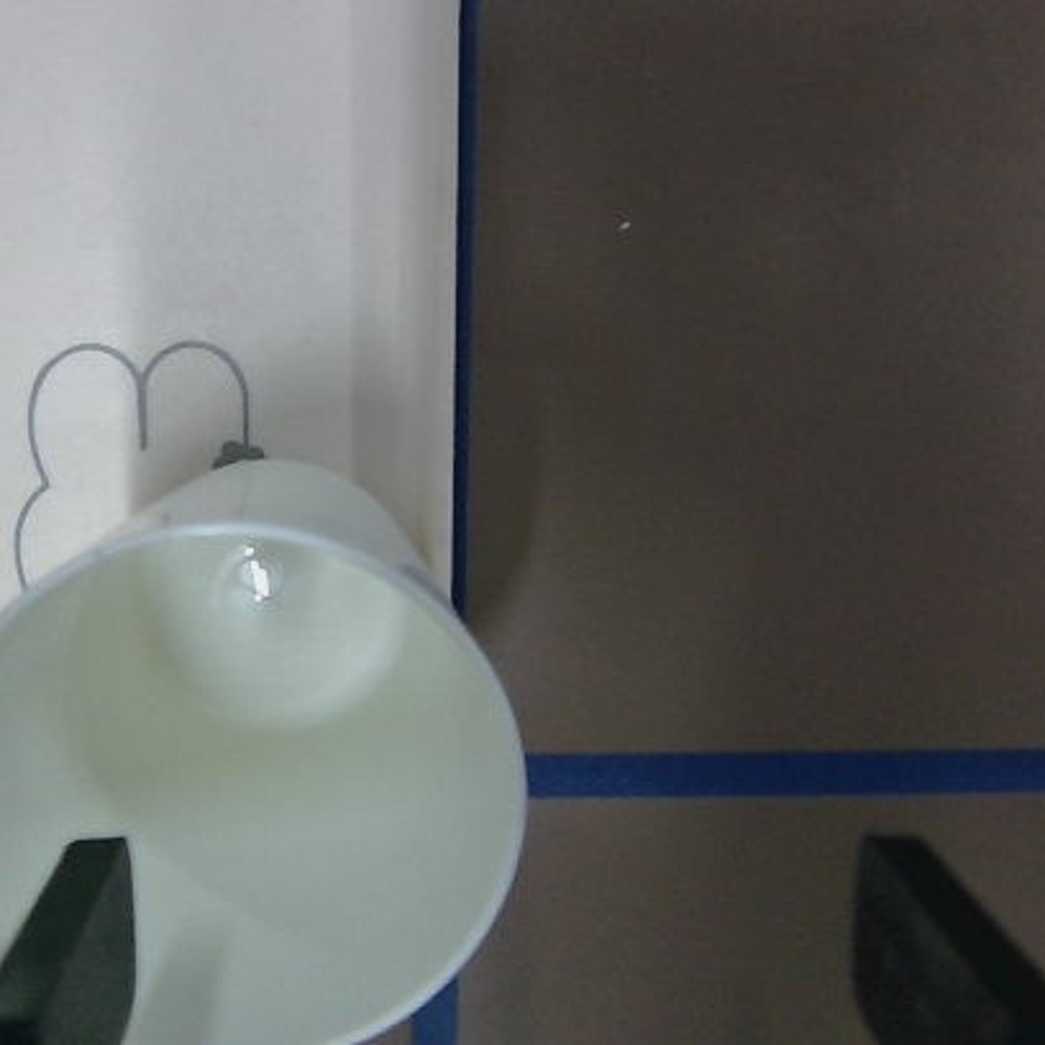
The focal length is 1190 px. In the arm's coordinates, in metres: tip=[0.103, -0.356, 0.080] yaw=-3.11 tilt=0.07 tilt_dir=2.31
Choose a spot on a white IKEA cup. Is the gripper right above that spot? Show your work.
White IKEA cup: at (244, 687)
Going straight down, the gripper lands at: (505, 861)
Error right in the image ≈ -0.044 m
Error up in the image ≈ -0.005 m (measured parallel to the ground, though from here the point appears above the landing spot)
Image right, in the arm's axes = (cos(yaw), sin(yaw)) = (cos(-3.11), sin(-3.11)) = (-1.000, -0.032)
Image up, in the arm's axes = (-sin(yaw), cos(yaw)) = (0.032, -1.000)
Move = error right × image right + error up × image up = -0.044 × (-1.000, -0.032) + (-0.005) × (0.032, -1.000) = (0.044, 0.006) m
Target = tip + move = (0.103, -0.356) + (0.044, 0.006) = (0.147, -0.350) m
Distance to move = √(0.044² + 0.006²) = 0.044 m
Lined up (within 0.02 m)? 0.044 ≥ 0.02, so no
